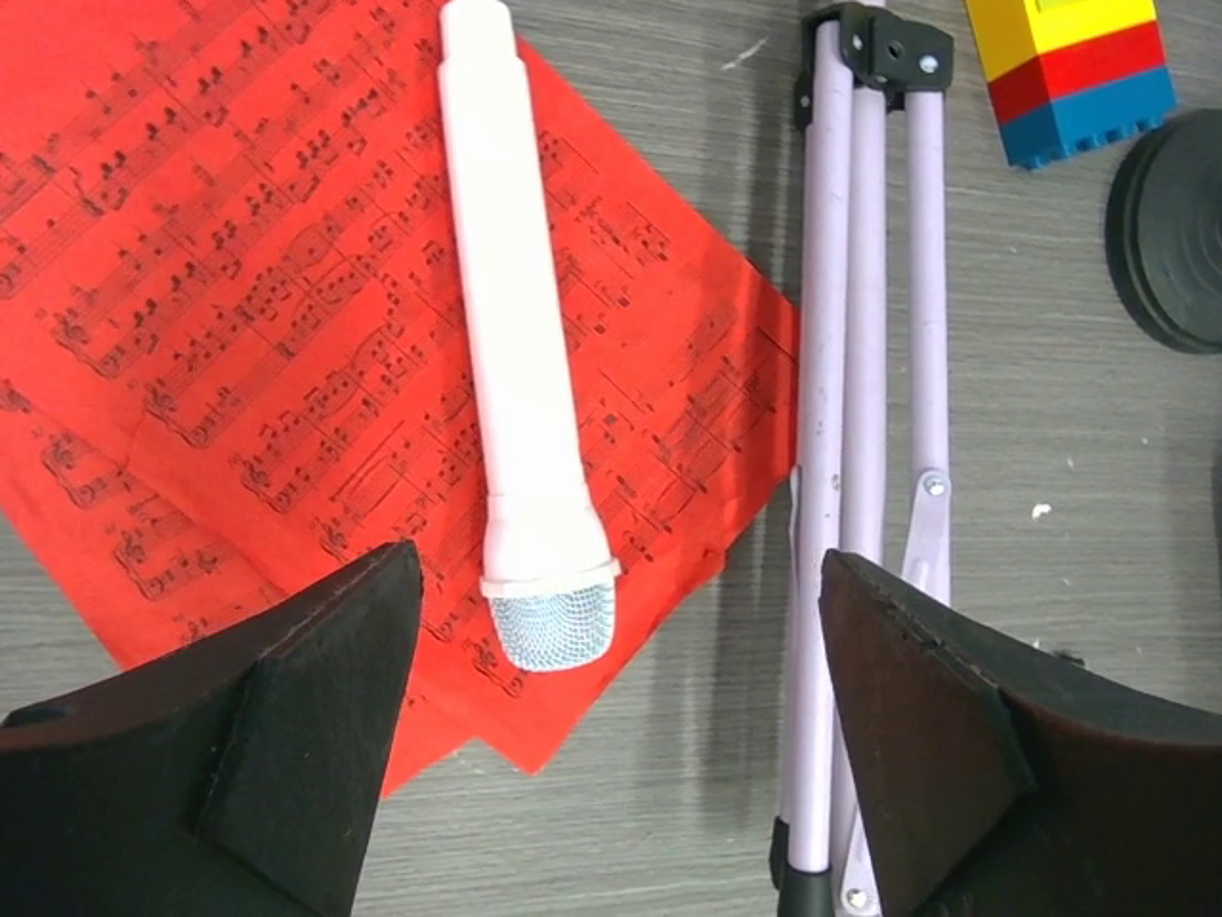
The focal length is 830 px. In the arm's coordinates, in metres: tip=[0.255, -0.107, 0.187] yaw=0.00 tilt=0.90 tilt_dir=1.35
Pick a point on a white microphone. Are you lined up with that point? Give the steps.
White microphone: at (550, 572)
Where the gripper would land, going straight down: (513, 513)
Gap right in the image ≈ 0.011 m
Gap up in the image ≈ -0.019 m
Image right, in the arm's axes = (cos(yaw), sin(yaw)) = (cos(0.00), sin(0.00)) = (1.000, 0.000)
Image up, in the arm's axes = (-sin(yaw), cos(yaw)) = (0.000, 1.000)
Move = gap right × image right + gap up × image up = 0.011 × (1.000, 0.000) + (-0.019) × (0.000, 1.000) = (0.011, -0.019) m
Goal = tip + move = (0.255, -0.107) + (0.011, -0.019) = (0.266, -0.126) m
Length of the move = √(0.011² + (-0.019)²) = 0.022 m
Lined up (within 0.02 m)? 0.022 ≥ 0.02, so no
